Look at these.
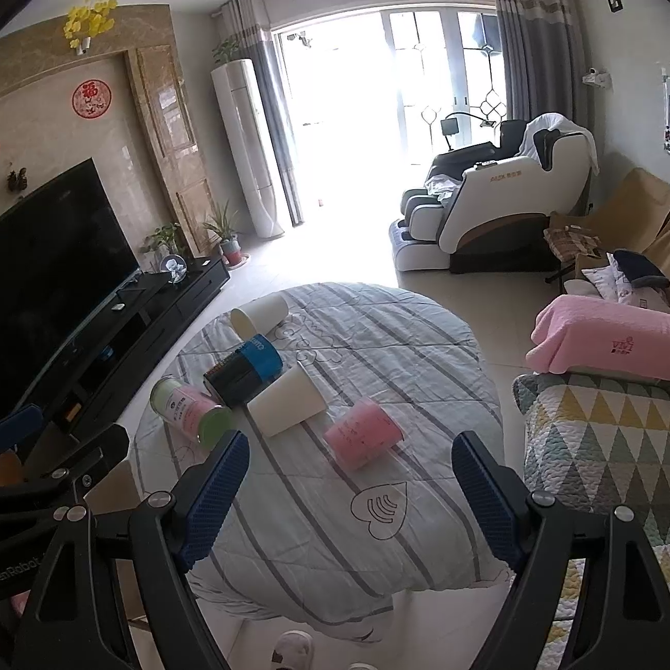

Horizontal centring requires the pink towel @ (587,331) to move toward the left.
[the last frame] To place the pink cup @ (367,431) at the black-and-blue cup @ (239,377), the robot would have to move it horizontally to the left in the image.
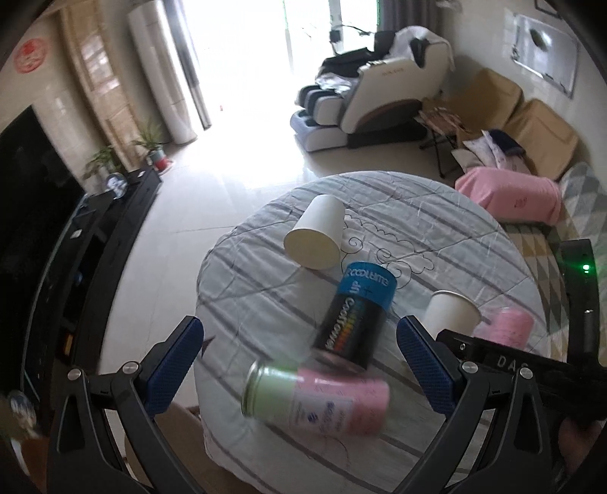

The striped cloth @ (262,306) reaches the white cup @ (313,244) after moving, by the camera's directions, 6.4 cm to the right, 7.8 cm up and 0.9 cm back.
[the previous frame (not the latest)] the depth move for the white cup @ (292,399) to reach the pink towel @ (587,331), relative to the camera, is farther
